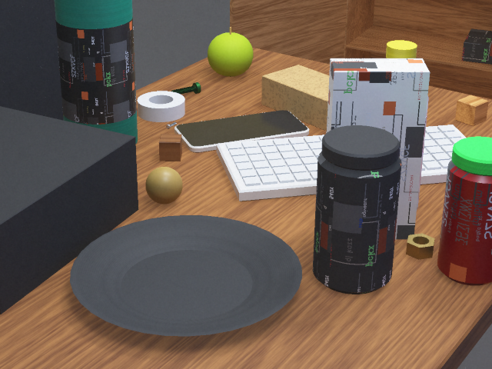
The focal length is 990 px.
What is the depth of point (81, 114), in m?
1.16
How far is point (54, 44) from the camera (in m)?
1.66
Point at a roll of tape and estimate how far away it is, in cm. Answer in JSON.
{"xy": [161, 106], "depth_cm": 126.7}
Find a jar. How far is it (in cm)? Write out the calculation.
Pixel: (356, 208)
Edges: (353, 294), (361, 126)
Size in the image = √((361 − 353)² + (294 − 126)²) = 168 px
Actual size ≈ 15.2 cm
Depth = focal length × actual size ÷ size in the image = 990 × 15.2 ÷ 168 = 89.6 cm
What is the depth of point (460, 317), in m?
0.88
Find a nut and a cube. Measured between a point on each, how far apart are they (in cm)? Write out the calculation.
Nut: pixel (420, 246), depth ≈ 96.3 cm
Cube: pixel (170, 147), depth ≈ 115.6 cm
Offset across the image ≈ 27.6 cm
Depth offset = 115.6 − 96.3 = 19.3 cm
Total distance = √(offset across the image² + depth offset²) = √(27.6² + 19.3²) = 33.7 cm
